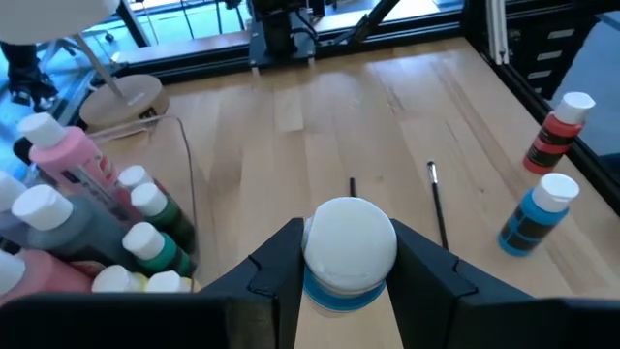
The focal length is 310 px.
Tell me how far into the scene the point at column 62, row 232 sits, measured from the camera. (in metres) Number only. 0.232
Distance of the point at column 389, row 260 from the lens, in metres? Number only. 0.087
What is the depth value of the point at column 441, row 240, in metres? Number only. 0.342
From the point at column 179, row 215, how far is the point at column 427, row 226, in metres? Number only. 0.272
